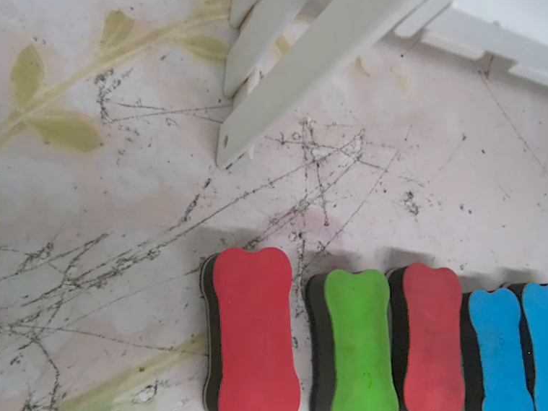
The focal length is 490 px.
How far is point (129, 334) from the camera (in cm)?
20.9
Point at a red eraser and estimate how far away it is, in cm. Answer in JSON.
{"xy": [427, 358], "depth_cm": 24.6}
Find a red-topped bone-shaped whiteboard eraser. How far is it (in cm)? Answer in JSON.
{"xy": [249, 280], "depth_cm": 21.3}
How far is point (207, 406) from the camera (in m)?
0.21
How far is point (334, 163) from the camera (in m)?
0.27
